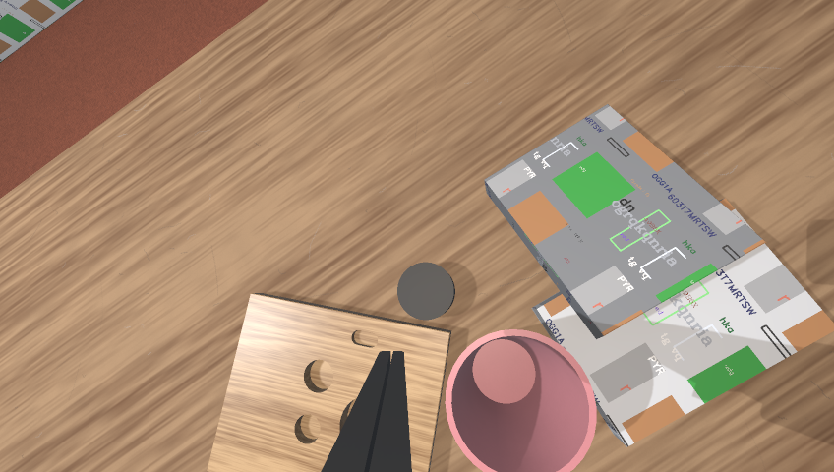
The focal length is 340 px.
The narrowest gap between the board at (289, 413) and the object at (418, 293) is 0.5 cm.
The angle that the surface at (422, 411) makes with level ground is 0 degrees.
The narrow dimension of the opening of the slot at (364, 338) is 1.0 cm.
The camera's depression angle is 77 degrees.
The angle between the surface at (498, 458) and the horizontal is 82 degrees.
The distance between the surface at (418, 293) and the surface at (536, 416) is 9.9 cm.
